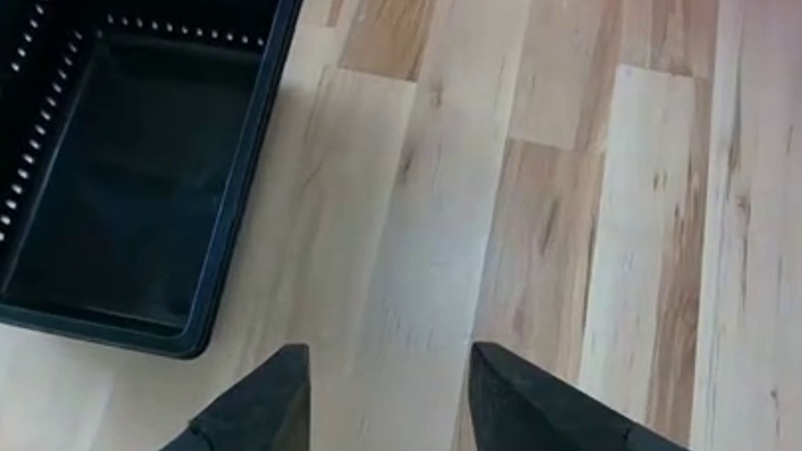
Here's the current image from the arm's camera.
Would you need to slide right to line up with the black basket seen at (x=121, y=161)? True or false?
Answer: false
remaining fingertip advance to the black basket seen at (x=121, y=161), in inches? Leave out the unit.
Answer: 7.2
